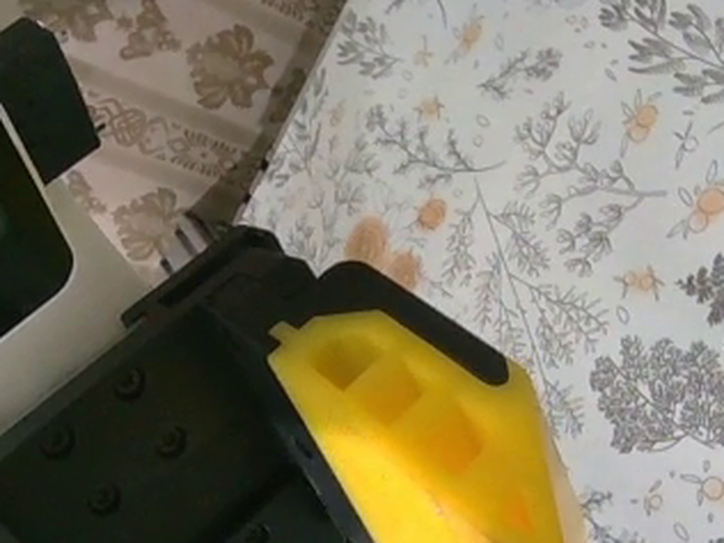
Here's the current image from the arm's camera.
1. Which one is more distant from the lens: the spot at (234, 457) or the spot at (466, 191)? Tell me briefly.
The spot at (466, 191), I'd say.
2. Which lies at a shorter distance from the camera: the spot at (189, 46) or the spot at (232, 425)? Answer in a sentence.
That would be the spot at (232, 425).
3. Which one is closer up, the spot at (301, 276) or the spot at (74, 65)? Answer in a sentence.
That would be the spot at (301, 276).
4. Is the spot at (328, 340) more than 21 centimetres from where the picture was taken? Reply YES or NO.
NO.
